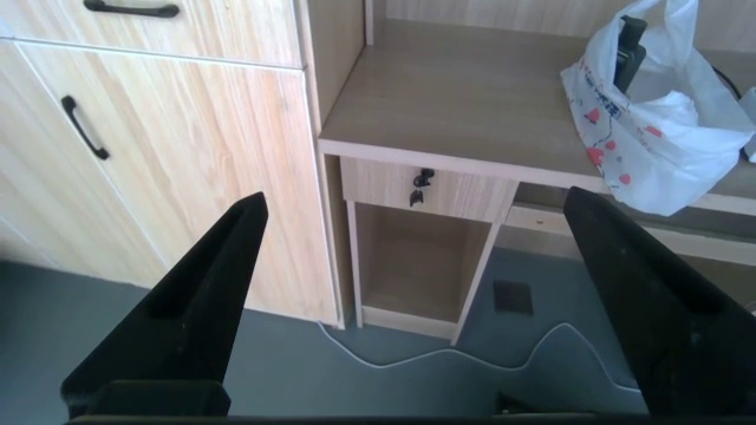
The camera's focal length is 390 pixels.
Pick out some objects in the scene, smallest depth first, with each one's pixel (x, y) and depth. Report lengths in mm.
white plastic bag: [659, 148]; 469 mm
wooden cabinet: [256, 31]; 470 mm
wooden cabinet: [186, 141]; 618 mm
wooden cabinet: [54, 193]; 787 mm
wooden cabinet: [416, 272]; 1035 mm

